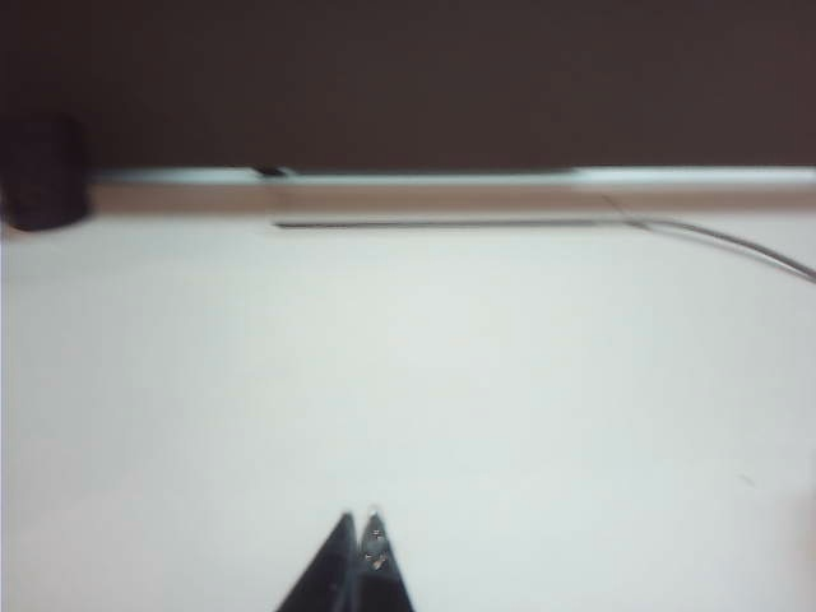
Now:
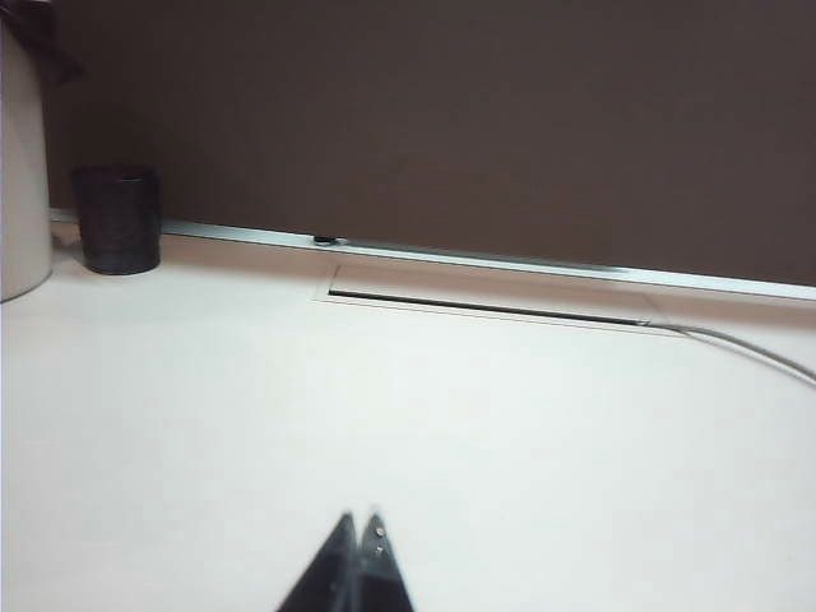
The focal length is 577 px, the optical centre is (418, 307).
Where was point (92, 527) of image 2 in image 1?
[38, 487]
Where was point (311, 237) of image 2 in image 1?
[254, 172]
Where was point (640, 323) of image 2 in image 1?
[600, 222]
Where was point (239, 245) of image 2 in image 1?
[176, 188]
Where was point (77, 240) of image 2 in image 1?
[2, 201]
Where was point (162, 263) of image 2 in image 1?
[92, 213]
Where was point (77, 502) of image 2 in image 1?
[20, 465]
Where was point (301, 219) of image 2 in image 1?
[240, 153]
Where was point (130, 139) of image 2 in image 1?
[39, 83]
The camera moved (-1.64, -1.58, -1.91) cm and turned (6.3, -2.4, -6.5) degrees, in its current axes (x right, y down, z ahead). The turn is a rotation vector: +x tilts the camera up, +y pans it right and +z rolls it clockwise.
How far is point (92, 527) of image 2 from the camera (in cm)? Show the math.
Same point in image 1: (38, 487)
Lens distortion: small
With the camera's turn undone = (38, 487) rotated by (-6.3, 2.4, 6.5) degrees = (37, 509)
Disparity in x = 37 - 92 = -55 px
Pixels from centre = 37 - 418 = -381 px
Depth = (focal length * move right - pixels from centre * move ahead) / disparity = (577 * (-1.64) - (-381) * (-1.91)) / (-55) = (-946.28 - 727.71) / (-55) = -1673.99 / (-55) = 30.4 cm
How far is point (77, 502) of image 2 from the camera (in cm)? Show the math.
Same point in image 1: (20, 465)
Lens distortion: small
With the camera's turn undone = (20, 465) rotated by (-6.3, 2.4, 6.5) degrees = (24, 484)
Disparity in x = 24 - 77 = -53 px
Pixels from centre = 24 - 418 = -394 px
Depth = (focal length * move right - pixels from centre * move ahead) / disparity = (577 * (-1.64) - (-394) * (-1.91)) / (-53) = (-946.28 - 752.54) / (-53) = -1698.82 / (-53) = 32.1 cm
